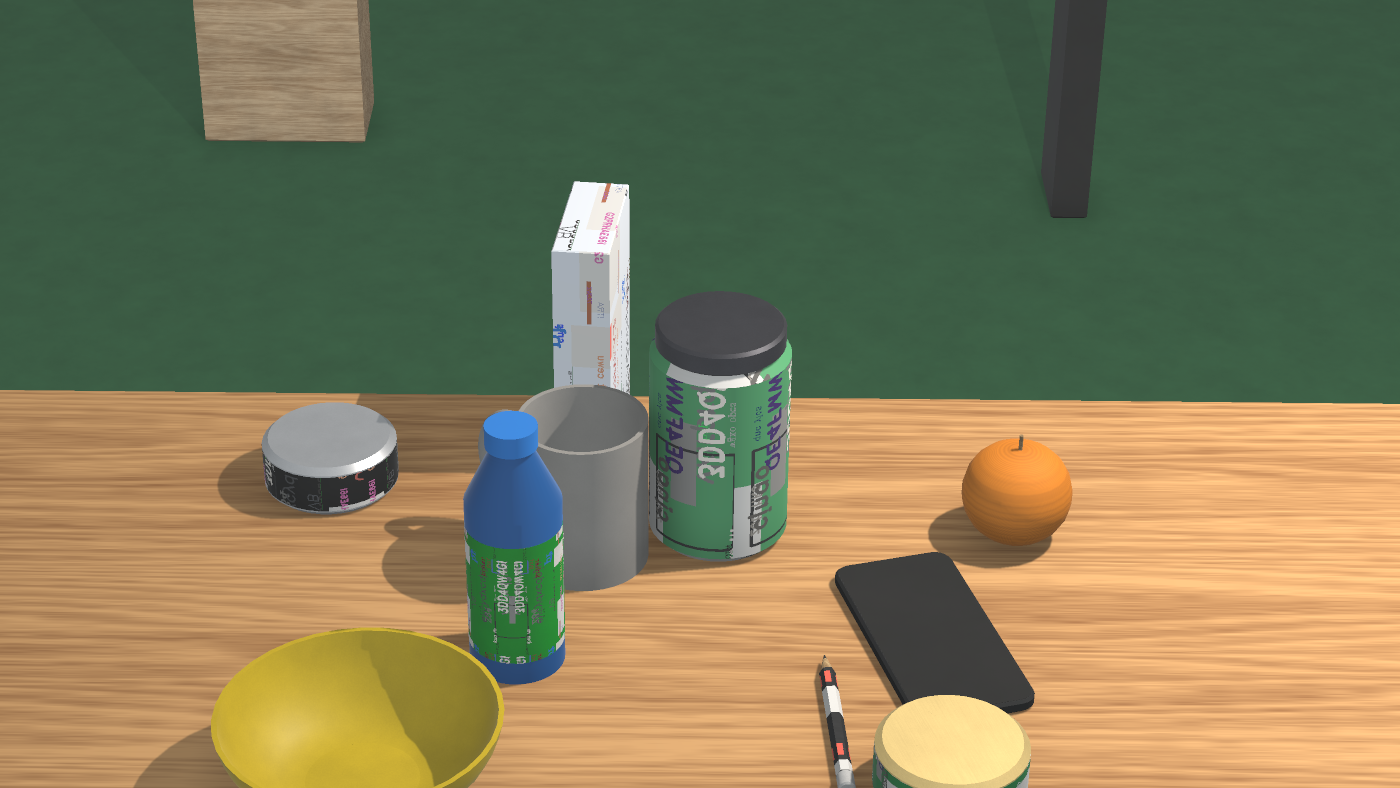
Prompt: Range to the box at pixel (592, 288)?
A) 1.7 metres B) 2.8 metres C) 0.6 metres D) 1.1 metres
Response: A)

Prompt: So how far away from us is the jar at pixel (719, 425) in this picture?
A) 1.7 metres B) 1.0 metres C) 0.6 metres
Response: A)

Prompt: What's the camera depth reading for the can at pixel (950, 746)?
A) 1.5 metres B) 2.7 metres
Response: A)

Prompt: Would you say the spot at (1081, 353) is behind the mug at pixel (596, 479), depth-wise, from the camera's view?
A) Yes B) No
Response: A)

Prompt: Report the point-to-point distance between the can at pixel (950, 746) and the box at pixel (592, 288).
A) 0.8 metres B) 0.4 metres
Response: B)

Prompt: Could you check if the spot at (881, 660) is closer to the camera than 0.87 metres?
A) No B) Yes
Response: A)

Prompt: What distance separates the spot at (931, 670) from the camera?
A) 0.9 metres B) 1.6 metres
Response: B)

Prompt: Give me the range from the camera to the spot at (611, 380).
A) 1.8 metres B) 0.2 metres C) 0.4 metres D) 0.9 metres
Response: A)

